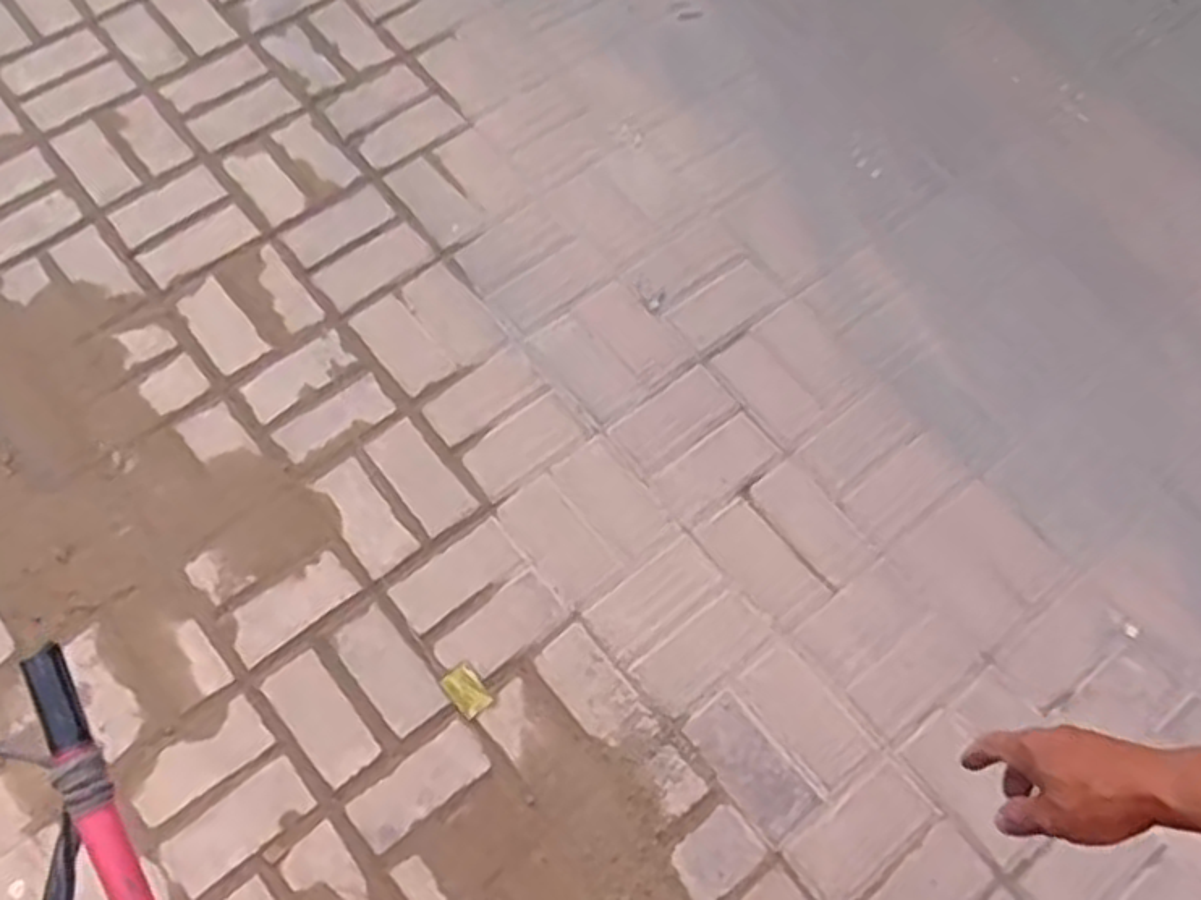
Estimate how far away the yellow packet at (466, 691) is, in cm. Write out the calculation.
Endpoints: (449, 670), (483, 712)
Physical span ≈ 7.4 cm
Span in the image = sqrt((483 - 449)^2 + (712 - 670)^2) = 54 px
Focal length ≈ 1010 px
Distance from the camera = focal length * physical span / span in the image = 1010 * 7.4 / 54 = 138.4 cm
